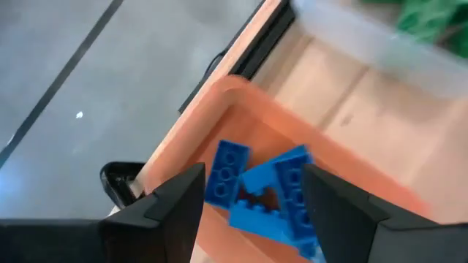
Operator: Give the lateral move that would center the gripper on the blue block at (231,157). (in cm) Count right as positive.
Robot: -1.5
Operator: how much do i slide the jaws over and up or down so they're lined up on the green block at (426,14)
(in cm) Use signs: + is right and up.
Robot: (14.8, 8.2)
Operator: how far till the fingertips are even with the green block at (426,14)
(in cm)
Robot: 12.0
Operator: In the approach direction, what's the distance between the fingertips and the blue block at (231,157) (cm)?
Robot: 10.6
